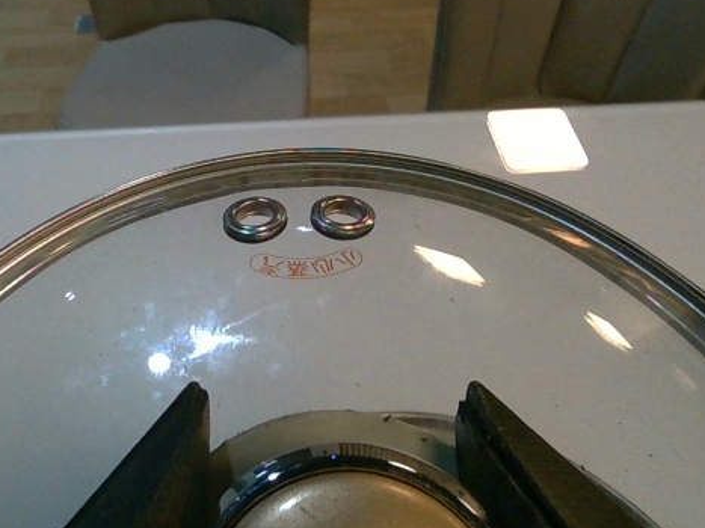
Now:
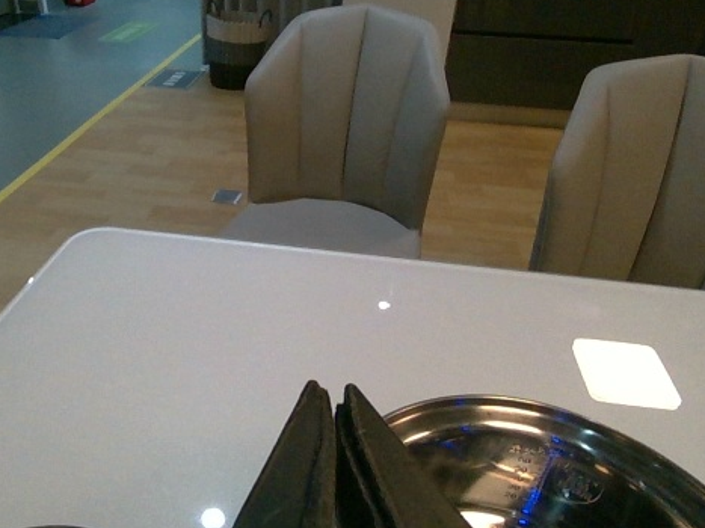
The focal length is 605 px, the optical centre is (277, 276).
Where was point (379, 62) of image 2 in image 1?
out of view
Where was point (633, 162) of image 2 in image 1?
out of view
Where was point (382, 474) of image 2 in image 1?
on the gripper
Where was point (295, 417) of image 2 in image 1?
on the gripper
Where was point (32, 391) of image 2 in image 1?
out of view
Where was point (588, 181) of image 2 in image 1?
out of view
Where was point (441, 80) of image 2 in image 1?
out of view
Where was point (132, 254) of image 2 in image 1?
out of view
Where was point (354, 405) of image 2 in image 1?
on the gripper
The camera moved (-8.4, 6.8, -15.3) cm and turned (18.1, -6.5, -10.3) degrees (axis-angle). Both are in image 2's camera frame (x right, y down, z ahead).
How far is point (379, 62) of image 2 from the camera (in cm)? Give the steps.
In image 1: out of view, so can't triangulate
Estimated depth: about 123.4 cm
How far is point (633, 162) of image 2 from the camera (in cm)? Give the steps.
In image 1: out of view, so can't triangulate
Estimated depth: about 101.1 cm
